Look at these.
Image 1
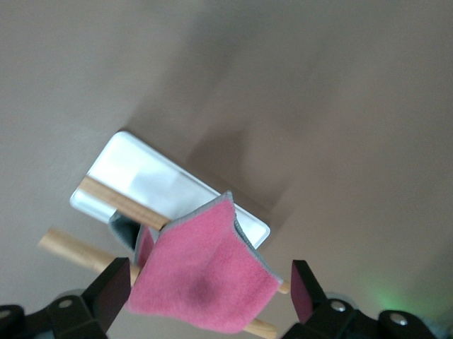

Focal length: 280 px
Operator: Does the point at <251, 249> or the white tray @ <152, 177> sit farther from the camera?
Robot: The white tray @ <152, 177>
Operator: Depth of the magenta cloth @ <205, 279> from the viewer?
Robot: Approx. 24.6 centimetres
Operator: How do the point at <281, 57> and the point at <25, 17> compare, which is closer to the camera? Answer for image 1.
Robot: The point at <25, 17>
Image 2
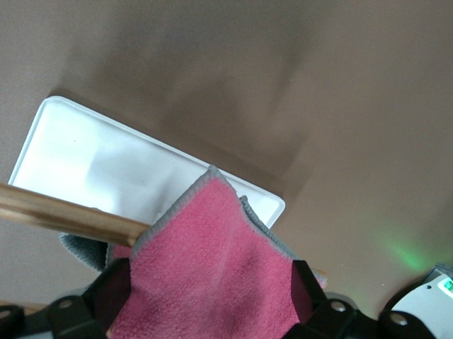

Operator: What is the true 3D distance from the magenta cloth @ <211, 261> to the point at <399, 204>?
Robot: Approx. 34.0 centimetres
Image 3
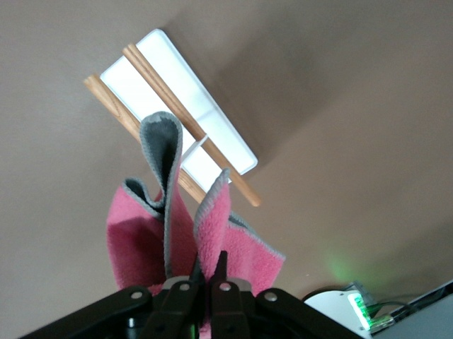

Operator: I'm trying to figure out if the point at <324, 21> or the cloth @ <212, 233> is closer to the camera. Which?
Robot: The cloth @ <212, 233>
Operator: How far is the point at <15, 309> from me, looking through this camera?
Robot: Approx. 54.6 centimetres
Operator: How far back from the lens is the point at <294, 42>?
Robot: Approx. 36.8 centimetres
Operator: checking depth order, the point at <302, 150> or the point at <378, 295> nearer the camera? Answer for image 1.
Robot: The point at <302, 150>
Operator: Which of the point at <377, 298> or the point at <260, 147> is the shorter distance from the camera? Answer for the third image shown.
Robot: The point at <260, 147>
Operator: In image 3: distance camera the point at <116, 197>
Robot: Approx. 16.3 centimetres
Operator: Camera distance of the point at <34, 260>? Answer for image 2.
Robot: Approx. 24.5 centimetres
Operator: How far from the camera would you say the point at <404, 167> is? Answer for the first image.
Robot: Approx. 41.3 centimetres
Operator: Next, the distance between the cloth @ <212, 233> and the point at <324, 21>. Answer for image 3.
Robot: Approx. 34.5 centimetres
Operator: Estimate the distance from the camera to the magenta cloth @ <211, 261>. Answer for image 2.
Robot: Approx. 16.8 centimetres
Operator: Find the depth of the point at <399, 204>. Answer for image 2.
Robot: Approx. 39.1 centimetres
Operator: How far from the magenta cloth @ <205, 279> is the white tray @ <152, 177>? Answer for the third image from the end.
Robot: Approx. 13.9 centimetres
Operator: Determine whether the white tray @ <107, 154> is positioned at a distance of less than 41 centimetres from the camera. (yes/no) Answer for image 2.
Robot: Yes
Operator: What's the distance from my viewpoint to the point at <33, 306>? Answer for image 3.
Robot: Approx. 54.8 centimetres
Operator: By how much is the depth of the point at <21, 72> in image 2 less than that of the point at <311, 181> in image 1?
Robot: 20.1 centimetres
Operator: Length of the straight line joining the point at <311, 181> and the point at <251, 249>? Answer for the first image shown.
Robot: Approx. 16.4 centimetres
